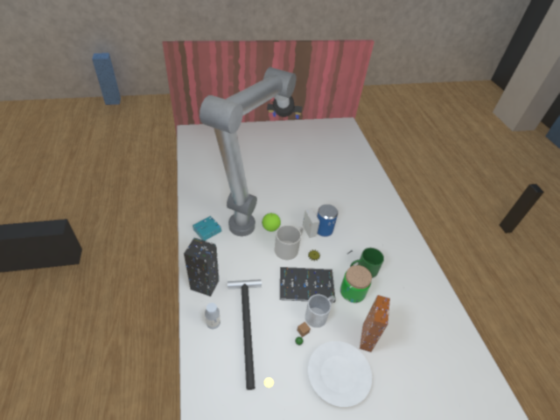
The scene depth at the jar at (355, 283) is 1.17 metres.
In camera coordinates, the spot at pixel (259, 122) has a depth of 1.92 metres.
Seen from the camera, the spot at pixel (306, 219) lies at a depth of 1.39 metres.
